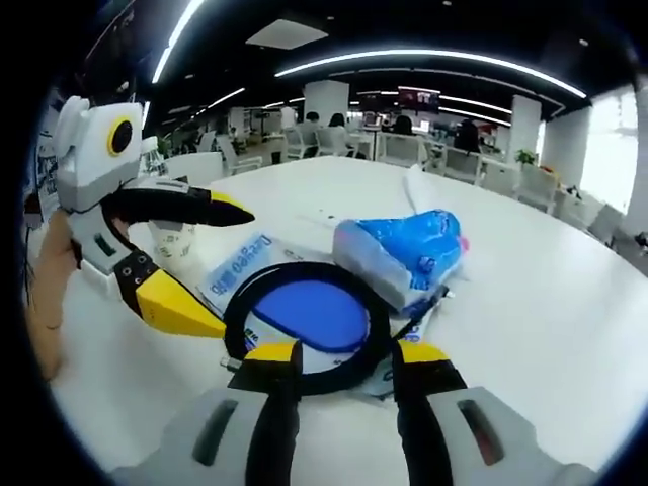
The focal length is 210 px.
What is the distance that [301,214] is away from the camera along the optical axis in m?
0.372

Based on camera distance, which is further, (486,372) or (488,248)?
(488,248)

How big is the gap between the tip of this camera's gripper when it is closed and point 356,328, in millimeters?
33

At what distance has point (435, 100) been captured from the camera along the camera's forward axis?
282.7 centimetres

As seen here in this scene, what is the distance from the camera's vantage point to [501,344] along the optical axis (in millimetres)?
145

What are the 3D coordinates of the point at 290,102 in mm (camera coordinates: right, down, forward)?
(-1322, -3654, 4386)

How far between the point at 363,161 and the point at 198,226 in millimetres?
733

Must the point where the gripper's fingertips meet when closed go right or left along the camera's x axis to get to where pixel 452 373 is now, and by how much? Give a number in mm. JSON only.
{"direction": "right", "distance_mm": 32}

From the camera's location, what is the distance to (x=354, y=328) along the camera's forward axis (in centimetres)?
16.0

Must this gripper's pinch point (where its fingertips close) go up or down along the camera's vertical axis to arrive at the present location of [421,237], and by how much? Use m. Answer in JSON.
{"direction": "up", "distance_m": 0.065}

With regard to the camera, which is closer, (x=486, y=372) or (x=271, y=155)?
(x=486, y=372)

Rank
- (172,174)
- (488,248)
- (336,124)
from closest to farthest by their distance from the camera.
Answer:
(488,248) → (172,174) → (336,124)

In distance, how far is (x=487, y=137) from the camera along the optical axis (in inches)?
149.08

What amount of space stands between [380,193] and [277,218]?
249 mm

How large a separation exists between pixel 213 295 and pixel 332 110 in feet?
18.284

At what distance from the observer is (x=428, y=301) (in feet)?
0.563

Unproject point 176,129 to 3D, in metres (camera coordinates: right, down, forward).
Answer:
(-3.956, -2.838, 3.361)

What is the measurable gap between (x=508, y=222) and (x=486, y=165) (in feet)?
8.700

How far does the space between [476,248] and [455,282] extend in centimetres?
11.0

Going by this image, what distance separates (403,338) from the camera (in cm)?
14.2

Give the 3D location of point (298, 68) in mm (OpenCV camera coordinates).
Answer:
(-1012, -4085, 3529)

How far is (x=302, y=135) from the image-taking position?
3188mm

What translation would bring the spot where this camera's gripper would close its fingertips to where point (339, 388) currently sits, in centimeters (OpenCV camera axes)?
(-1.3, 3.2, -1.4)

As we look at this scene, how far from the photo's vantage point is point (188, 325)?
0.078m

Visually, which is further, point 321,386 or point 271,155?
point 271,155

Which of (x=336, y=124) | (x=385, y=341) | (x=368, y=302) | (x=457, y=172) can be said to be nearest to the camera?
(x=385, y=341)

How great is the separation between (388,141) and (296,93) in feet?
12.125
